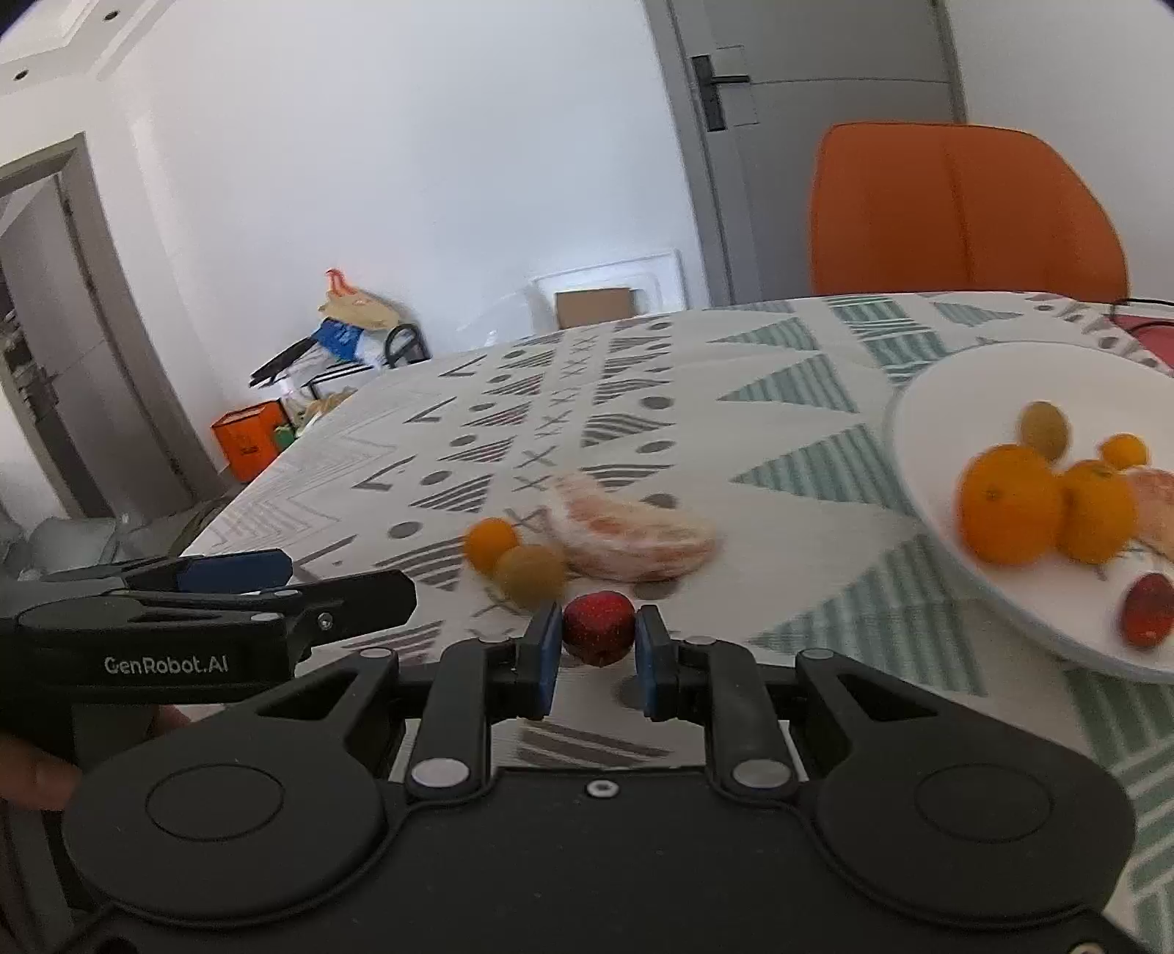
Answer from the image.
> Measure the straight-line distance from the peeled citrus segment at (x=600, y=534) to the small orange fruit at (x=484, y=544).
0.050 metres
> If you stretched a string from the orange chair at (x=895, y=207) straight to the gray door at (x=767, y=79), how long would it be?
0.996 metres
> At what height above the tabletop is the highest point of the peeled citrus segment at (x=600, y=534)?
0.017 metres
